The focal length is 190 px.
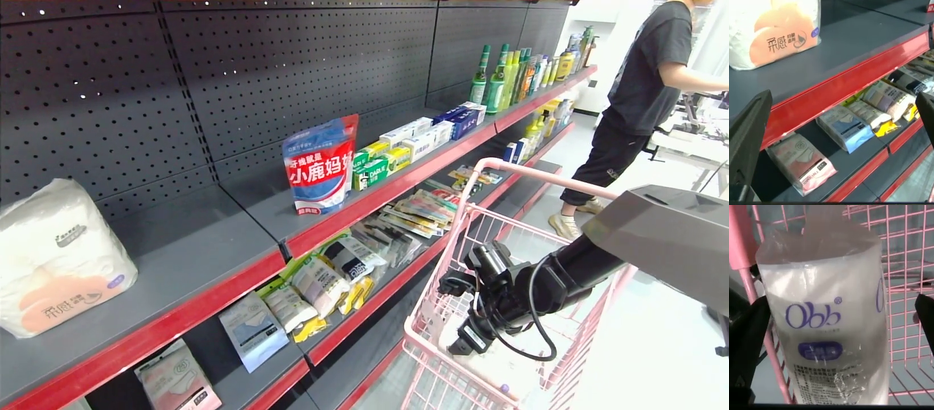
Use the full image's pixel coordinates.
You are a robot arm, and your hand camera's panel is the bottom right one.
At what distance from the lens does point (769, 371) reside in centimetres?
94.0

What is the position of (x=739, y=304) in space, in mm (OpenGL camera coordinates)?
(-329, 11, -664)

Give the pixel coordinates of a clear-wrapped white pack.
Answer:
(829, 319)

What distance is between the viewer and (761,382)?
3.223 feet

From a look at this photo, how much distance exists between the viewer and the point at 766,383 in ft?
3.227

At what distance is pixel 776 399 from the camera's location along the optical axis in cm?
104.2

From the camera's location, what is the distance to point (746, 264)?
130 mm

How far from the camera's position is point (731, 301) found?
0.662 meters

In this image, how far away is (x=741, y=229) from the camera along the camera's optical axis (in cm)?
12.8

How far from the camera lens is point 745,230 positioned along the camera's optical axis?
13.3cm
